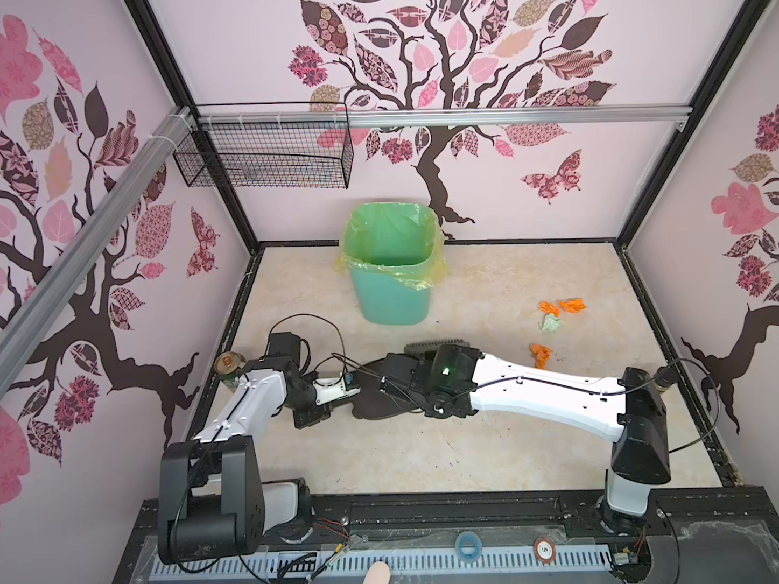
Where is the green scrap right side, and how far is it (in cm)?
(551, 323), 103.2 cm
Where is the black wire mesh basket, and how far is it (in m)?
(233, 144), 0.954 m
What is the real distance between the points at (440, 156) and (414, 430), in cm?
69.7
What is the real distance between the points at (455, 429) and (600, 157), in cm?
82.0
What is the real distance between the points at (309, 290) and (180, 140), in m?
0.476
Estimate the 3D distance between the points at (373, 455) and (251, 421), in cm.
40.8
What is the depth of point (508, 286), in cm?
113.5
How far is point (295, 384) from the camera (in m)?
0.674
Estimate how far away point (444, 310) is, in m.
1.074
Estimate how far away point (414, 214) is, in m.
0.963
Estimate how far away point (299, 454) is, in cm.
84.3
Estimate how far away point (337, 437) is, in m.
0.865
